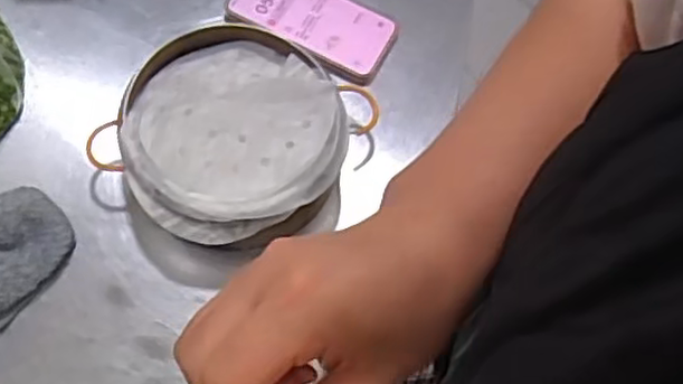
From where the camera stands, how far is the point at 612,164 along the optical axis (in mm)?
244

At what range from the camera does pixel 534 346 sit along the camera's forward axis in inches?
9.91

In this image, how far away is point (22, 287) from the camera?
535 millimetres

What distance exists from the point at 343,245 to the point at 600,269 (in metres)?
0.09

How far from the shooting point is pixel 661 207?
0.719 feet

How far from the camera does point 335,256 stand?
27.0cm

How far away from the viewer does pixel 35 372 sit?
530mm

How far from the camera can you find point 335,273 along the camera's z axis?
0.860 ft

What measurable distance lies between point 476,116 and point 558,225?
102 millimetres

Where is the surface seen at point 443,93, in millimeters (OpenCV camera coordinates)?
(84, -87, 670)

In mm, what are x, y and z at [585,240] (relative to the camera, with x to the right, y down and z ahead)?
(71, 13, 240)

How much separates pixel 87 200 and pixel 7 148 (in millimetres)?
84

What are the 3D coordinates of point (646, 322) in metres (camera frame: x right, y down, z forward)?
(0.077, 0.033, 0.212)

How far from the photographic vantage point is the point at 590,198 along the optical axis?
0.24m

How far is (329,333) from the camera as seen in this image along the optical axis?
254 millimetres
